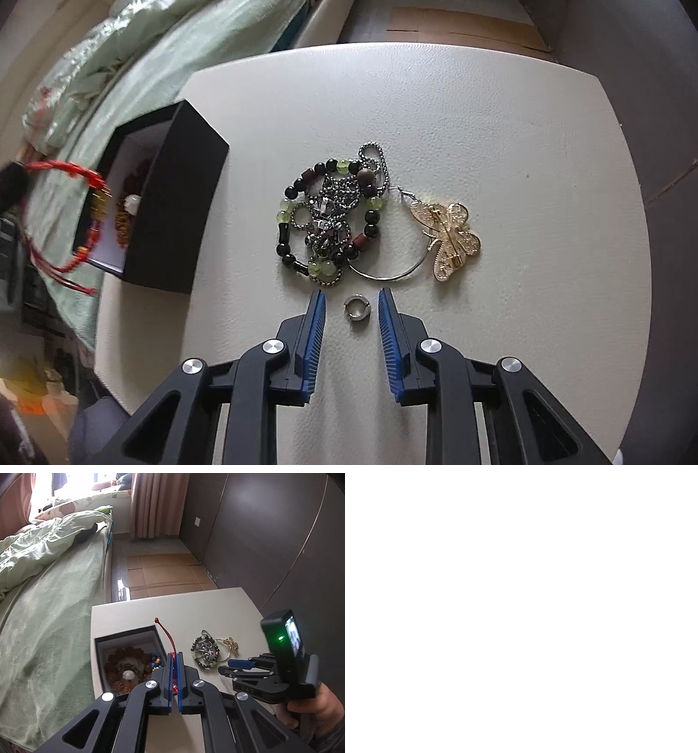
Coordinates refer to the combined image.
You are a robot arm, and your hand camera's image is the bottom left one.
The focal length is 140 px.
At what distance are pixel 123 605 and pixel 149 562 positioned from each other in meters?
1.02

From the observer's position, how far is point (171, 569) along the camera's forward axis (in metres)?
1.19

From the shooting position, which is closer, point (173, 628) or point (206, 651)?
point (206, 651)

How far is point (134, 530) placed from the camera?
134.5cm

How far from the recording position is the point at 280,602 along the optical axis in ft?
1.89

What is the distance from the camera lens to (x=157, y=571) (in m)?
1.15

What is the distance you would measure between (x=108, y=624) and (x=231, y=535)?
96.0 cm

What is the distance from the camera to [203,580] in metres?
1.15

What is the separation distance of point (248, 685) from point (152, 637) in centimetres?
16.6

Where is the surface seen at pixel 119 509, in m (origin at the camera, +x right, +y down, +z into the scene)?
(-0.586, -1.162, 1.178)

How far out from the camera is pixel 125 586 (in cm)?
99.8

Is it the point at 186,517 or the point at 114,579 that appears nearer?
the point at 114,579

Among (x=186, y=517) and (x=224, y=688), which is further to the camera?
(x=186, y=517)

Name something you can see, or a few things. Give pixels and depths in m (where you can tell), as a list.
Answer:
- dark wall (278, 532): 0.474 m
- red cord bracelet (168, 634)
- open black box (129, 632): 0.216 m

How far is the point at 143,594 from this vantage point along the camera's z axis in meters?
0.97

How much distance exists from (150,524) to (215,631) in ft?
4.89

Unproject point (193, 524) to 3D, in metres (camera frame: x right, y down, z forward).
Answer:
(0.215, -0.920, 1.245)

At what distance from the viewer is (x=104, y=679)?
0.564 feet
